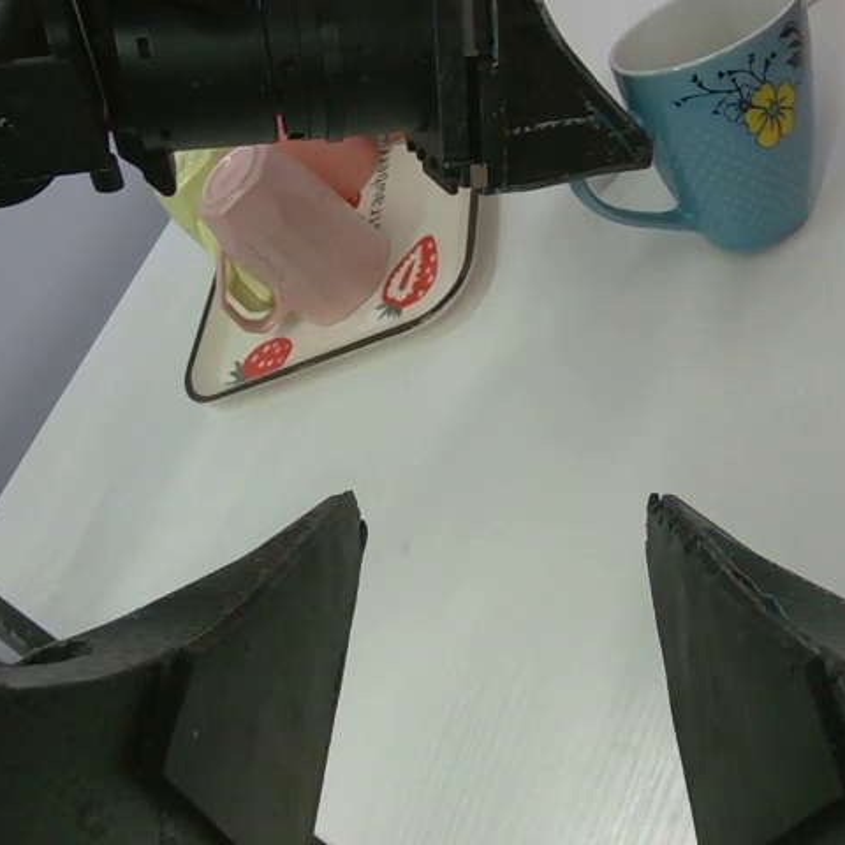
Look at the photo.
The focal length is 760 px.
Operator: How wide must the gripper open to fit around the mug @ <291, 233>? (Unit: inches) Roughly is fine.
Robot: Probably around 5 in.
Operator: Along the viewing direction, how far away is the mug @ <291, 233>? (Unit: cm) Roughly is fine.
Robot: Estimated at 48 cm.
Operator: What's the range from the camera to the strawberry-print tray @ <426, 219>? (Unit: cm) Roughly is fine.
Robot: Estimated at 54 cm.
